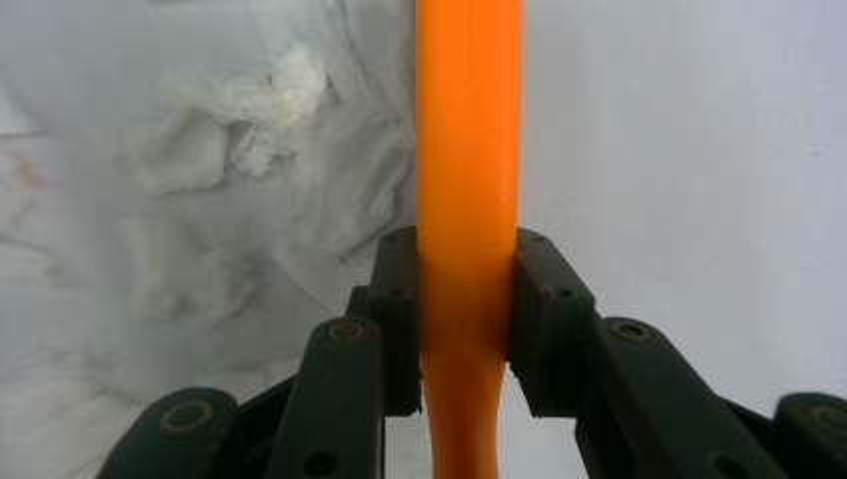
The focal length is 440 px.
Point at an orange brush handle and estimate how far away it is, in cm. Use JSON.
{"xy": [468, 28], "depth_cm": 8.3}
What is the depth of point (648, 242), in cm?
17.5
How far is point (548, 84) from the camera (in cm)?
16.1
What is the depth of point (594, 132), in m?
0.166
